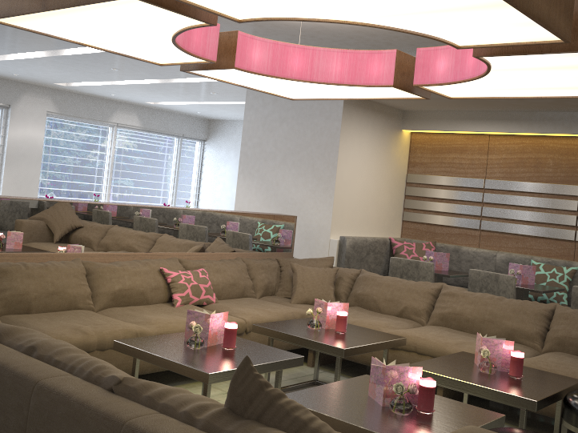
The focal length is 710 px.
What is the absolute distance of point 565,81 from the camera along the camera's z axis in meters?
3.57

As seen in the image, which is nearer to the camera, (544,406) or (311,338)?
(544,406)

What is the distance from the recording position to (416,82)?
4.09 metres

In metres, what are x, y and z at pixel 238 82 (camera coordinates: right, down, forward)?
(-0.33, -0.90, 4.68)

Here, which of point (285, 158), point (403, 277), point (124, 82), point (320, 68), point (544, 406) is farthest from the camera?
point (124, 82)

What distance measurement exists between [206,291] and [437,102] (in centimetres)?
307

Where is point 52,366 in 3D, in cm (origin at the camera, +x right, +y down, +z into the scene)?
(-69, 44, 209)

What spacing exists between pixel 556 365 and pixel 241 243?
2.56 meters

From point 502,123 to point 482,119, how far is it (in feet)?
0.68

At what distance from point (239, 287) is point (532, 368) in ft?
7.04

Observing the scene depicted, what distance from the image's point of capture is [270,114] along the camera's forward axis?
281 inches

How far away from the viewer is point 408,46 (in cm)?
576

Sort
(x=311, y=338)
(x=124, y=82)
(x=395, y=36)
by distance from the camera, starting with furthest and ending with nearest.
(x=124, y=82) > (x=395, y=36) > (x=311, y=338)

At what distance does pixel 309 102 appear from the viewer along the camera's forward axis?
6819 millimetres

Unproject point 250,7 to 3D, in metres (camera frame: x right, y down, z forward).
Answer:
(-0.15, -0.81, 2.71)

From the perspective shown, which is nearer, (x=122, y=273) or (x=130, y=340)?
(x=130, y=340)

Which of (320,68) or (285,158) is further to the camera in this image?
(285,158)

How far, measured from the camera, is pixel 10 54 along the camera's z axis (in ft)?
28.4

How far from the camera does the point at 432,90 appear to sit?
4.25 metres

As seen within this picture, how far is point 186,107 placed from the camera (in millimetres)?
12256

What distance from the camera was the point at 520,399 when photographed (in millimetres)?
3203

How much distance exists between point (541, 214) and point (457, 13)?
4.56 metres

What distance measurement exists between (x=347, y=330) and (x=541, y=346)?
122 cm
